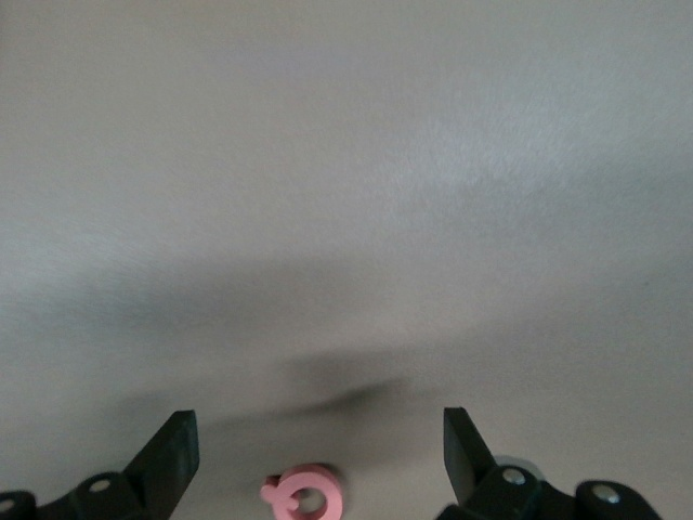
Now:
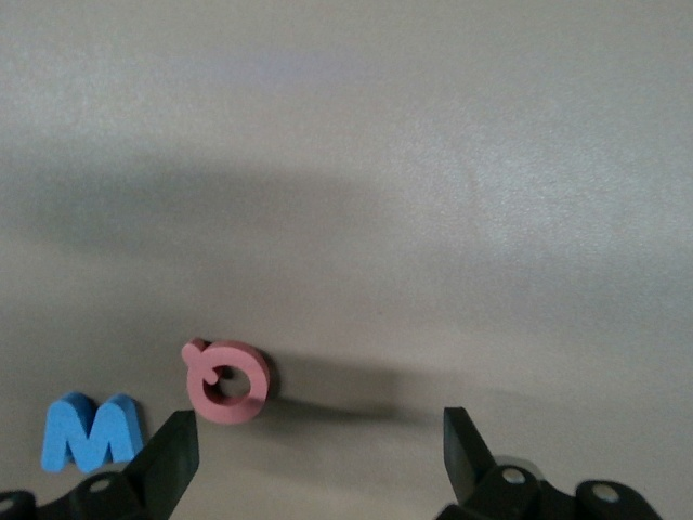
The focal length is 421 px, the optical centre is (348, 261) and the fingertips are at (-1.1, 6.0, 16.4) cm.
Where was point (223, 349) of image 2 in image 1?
[292, 477]
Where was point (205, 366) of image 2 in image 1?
[284, 498]
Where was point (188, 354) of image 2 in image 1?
[267, 493]
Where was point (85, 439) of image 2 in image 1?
out of view
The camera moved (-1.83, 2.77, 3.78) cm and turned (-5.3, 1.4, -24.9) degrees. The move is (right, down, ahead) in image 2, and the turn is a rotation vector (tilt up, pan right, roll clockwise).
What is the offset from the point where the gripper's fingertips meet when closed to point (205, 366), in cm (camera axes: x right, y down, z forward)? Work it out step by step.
Same point in image 1: (284, 498)
Lens distortion: small
Without the rotation = (284, 498) rotated by (5.3, -1.4, 24.9) degrees = (194, 403)
Disparity in y = 403 - 366 = 37 px
Pixels from centre = 403 - 261 = 142 px
Depth = (focal length * move down - pixels from centre * move ahead) / disparity = (421 * 2.77 - 142 * 3.78) / 37 = (1166.17 - 536.76) / 37 = 629.41 / 37 = 17.0 cm
Right of the camera = (x - centre x) * depth / focal length = (205 - 348) * 17.0 / 421 = -5.8 cm
Down from the camera = (y - centre y) * depth / focal length = (366 - 261) * 17.0 / 421 = 4.2 cm
Offset = (right, down, depth) - fingertips = (-5.8, 4.2, 17.0) - (-1.1, 6.0, 16.4) = (-4.7, -1.8, 0.6) cm
If I closed now, would that point be between the fingertips? maybe
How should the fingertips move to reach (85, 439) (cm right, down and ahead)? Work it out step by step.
Same point in image 1: out of view, so can't triangulate
Depth by eye ≈ 16.8 cm
Right of the camera ≈ -10.7 cm
Down from the camera ≈ 7.2 cm
Offset = (right, down, depth) - fingertips = (-10.7, 7.2, 16.8) - (-1.1, 6.0, 16.4) = (-9.6, 1.2, 0.4) cm
If I closed now, would that point be between the fingertips? no
